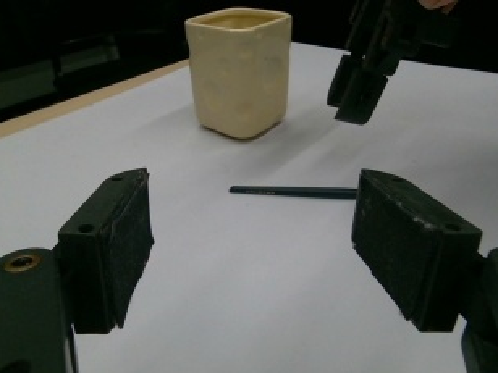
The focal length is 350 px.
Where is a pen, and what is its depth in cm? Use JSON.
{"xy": [332, 192], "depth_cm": 28.3}
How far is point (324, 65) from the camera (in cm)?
55.1
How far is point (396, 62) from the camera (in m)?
0.219
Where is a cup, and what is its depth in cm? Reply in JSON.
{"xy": [236, 36], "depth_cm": 29.6}
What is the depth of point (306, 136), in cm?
36.6
